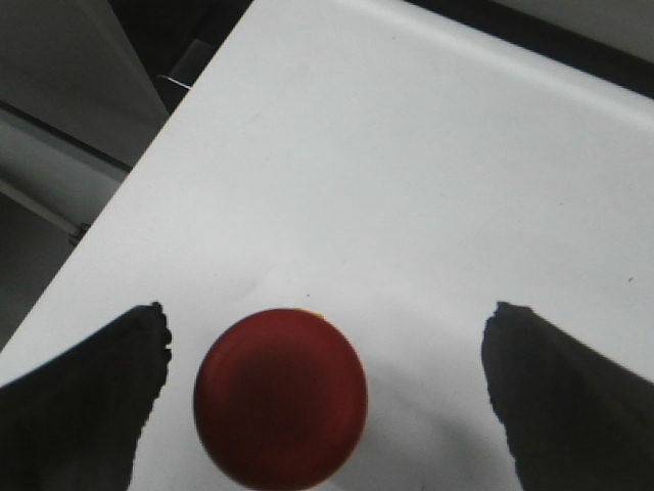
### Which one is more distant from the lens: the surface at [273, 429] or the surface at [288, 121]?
the surface at [288, 121]

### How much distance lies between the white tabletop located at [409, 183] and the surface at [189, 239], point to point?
9.3 cm

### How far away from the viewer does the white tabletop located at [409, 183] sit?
20.9 cm

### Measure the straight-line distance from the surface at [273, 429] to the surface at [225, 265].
9.8 cm

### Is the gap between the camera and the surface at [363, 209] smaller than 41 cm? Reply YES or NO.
YES

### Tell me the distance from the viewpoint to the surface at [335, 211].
20.5 cm

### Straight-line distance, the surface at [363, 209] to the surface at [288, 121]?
5.2 cm

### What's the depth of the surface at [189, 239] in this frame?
20.0 cm

